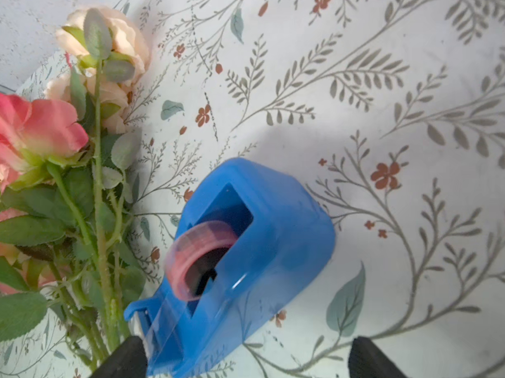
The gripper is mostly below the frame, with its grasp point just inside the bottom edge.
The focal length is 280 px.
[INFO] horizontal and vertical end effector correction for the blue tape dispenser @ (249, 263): right by 0.0 inches; up by 0.6 inches
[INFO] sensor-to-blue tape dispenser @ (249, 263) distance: 4.4 inches
